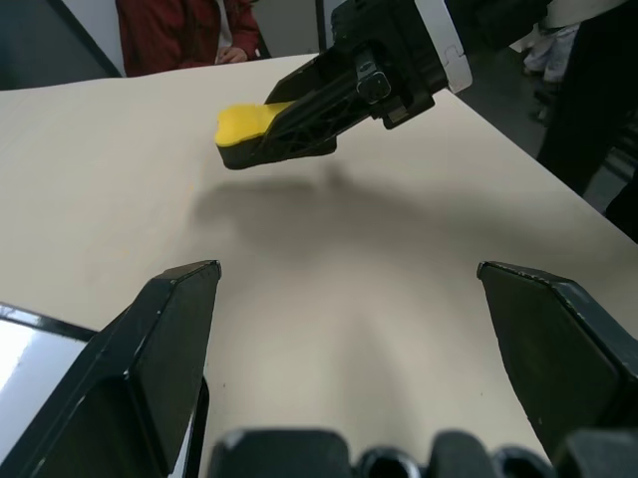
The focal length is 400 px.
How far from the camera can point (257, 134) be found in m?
0.21

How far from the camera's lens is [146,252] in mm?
226

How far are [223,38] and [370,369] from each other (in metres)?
1.06

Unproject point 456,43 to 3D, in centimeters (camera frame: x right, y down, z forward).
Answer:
(5.6, -8.1, 15.9)

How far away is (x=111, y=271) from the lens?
0.709 ft

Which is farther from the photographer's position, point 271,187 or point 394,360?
point 271,187

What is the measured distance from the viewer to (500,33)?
17.1 cm

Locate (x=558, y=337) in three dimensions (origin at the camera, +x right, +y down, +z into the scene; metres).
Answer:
(0.043, 0.018, 0.071)

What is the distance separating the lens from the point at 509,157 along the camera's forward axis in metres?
0.29

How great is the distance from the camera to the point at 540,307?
0.08 metres

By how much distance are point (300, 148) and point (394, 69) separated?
0.06 metres

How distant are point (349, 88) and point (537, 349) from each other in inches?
5.24

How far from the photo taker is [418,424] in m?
0.14

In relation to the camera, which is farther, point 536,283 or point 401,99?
point 401,99

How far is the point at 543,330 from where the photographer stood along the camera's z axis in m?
0.07

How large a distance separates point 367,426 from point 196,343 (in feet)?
0.29

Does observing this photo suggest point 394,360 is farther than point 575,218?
No

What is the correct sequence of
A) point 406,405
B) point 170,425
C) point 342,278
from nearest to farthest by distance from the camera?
point 170,425
point 406,405
point 342,278

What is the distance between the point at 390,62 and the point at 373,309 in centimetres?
11.1

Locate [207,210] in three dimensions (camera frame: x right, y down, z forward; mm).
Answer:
(-71, -19, 253)

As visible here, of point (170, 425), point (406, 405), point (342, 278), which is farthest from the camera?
point (342, 278)

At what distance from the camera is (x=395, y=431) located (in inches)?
5.66
